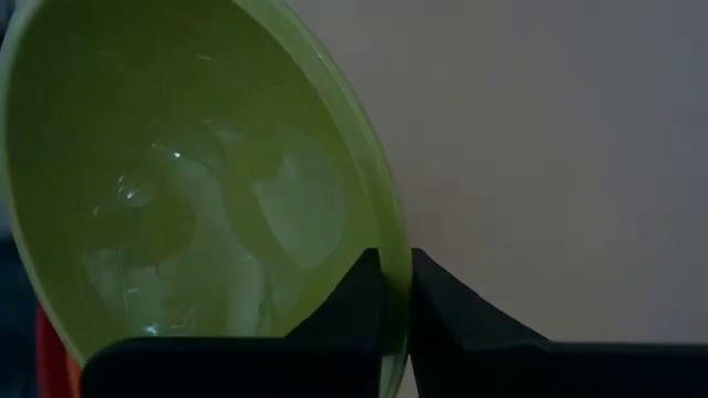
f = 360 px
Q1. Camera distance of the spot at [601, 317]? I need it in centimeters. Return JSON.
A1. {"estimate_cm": 23}

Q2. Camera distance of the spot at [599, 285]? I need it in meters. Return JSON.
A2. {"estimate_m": 0.23}

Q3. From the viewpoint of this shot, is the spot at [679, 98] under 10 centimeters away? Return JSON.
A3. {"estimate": false}

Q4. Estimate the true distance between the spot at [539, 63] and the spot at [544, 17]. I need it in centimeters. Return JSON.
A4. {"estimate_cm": 4}

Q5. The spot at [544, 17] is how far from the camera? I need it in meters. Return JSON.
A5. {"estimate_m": 0.26}

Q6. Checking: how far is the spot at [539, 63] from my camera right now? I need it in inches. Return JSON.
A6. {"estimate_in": 10}

